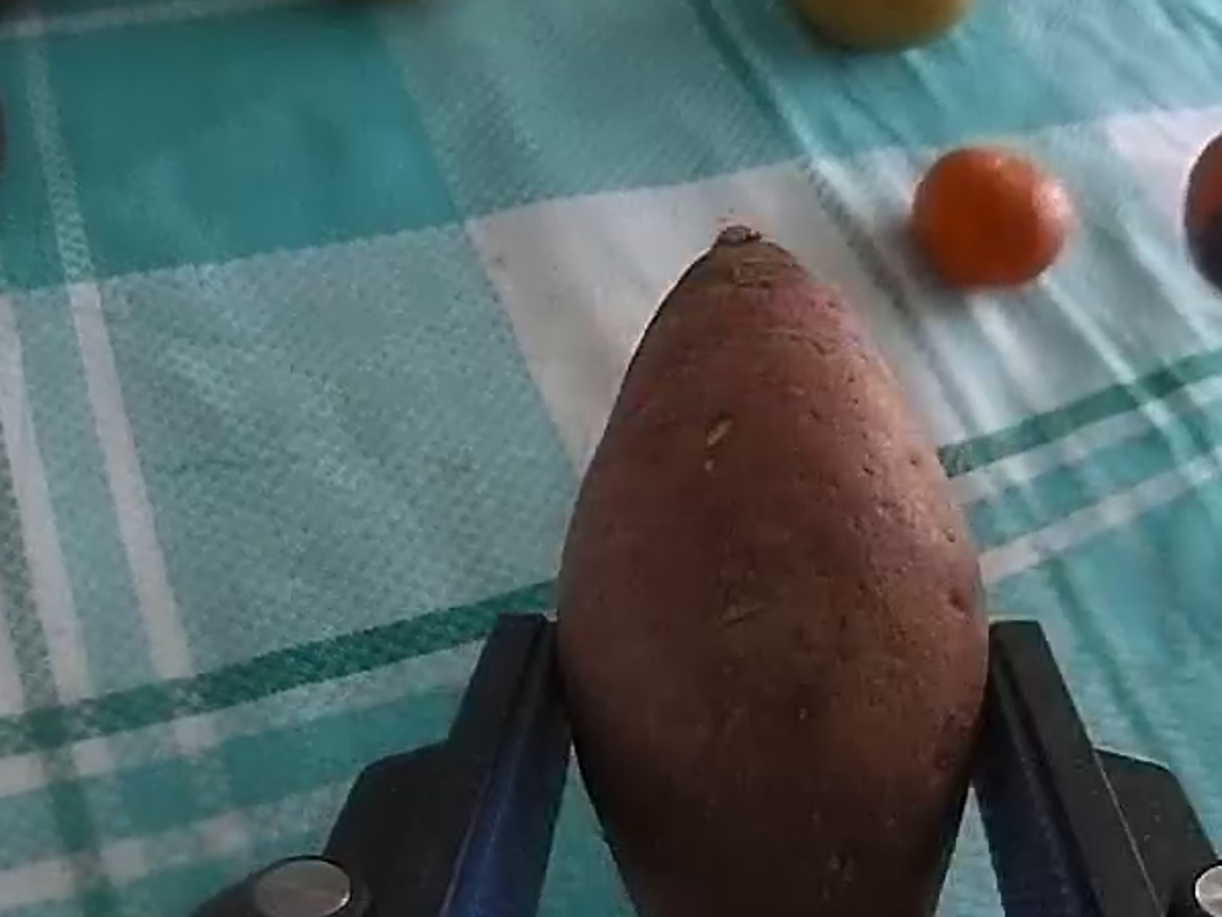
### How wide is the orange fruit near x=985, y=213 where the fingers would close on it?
0.035 meters.

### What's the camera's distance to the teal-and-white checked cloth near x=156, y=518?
0.184 meters.

